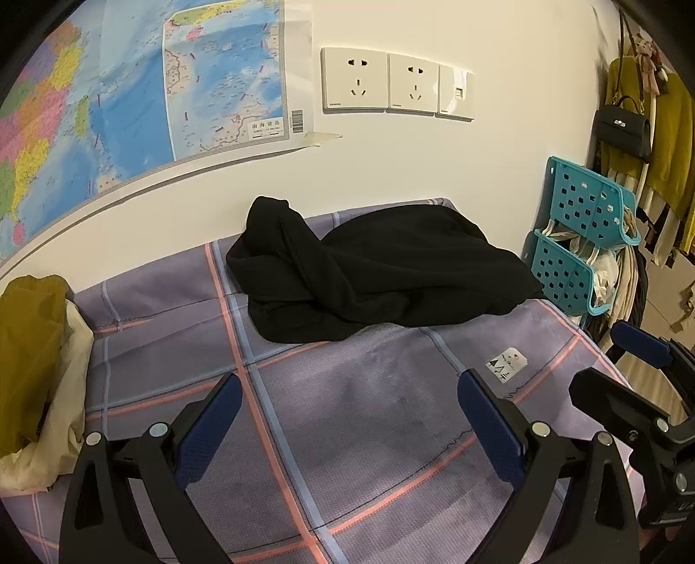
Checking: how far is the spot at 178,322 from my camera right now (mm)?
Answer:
251
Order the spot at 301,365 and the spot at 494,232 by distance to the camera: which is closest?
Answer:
spot at 301,365
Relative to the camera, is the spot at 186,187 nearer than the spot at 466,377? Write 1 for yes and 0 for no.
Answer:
0
